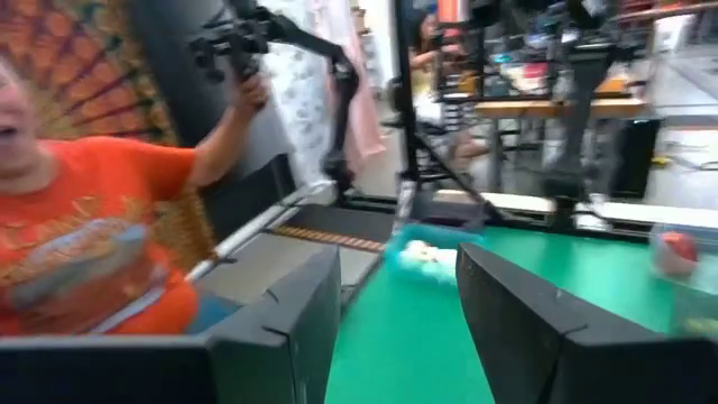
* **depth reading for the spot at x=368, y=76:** 395 cm
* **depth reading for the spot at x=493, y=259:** 9 cm
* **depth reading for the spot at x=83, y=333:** 65 cm
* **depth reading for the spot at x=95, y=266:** 66 cm
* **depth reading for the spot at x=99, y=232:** 67 cm
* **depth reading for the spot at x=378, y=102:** 402 cm
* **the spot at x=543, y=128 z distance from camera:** 289 cm
